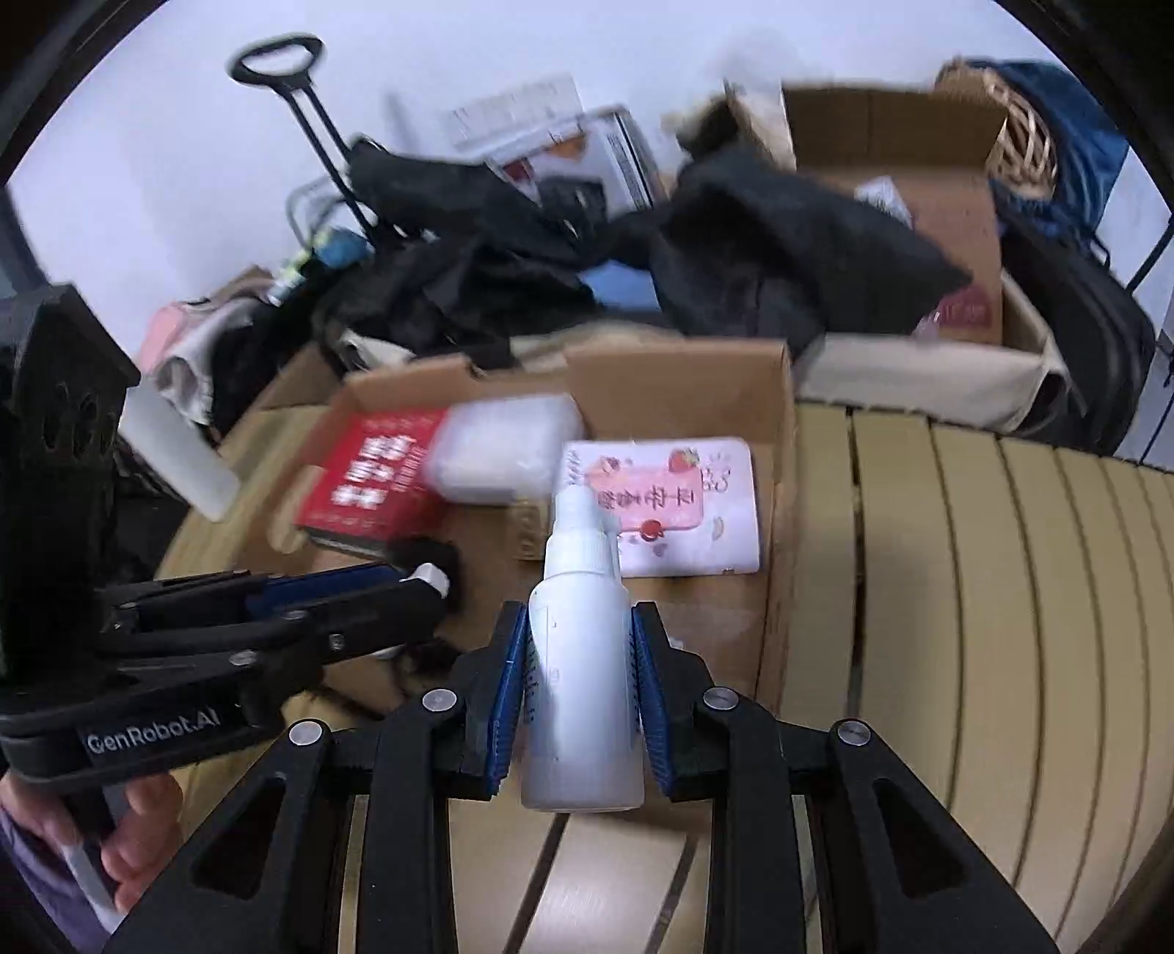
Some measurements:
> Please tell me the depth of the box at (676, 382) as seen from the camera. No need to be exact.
23 centimetres
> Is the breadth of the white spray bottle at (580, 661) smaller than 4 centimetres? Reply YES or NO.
YES
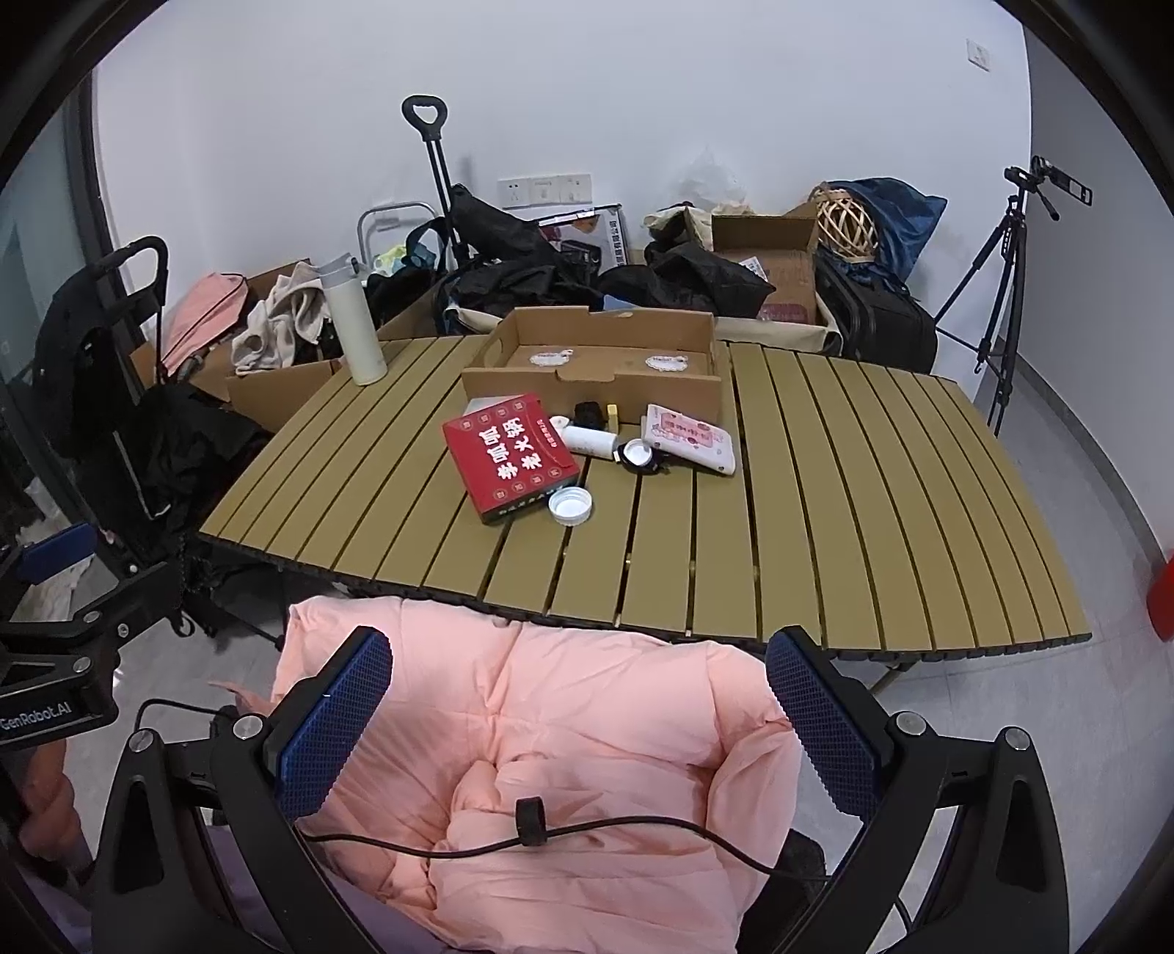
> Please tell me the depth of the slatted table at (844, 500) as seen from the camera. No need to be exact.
42 centimetres
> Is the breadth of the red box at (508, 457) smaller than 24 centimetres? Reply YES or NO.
YES
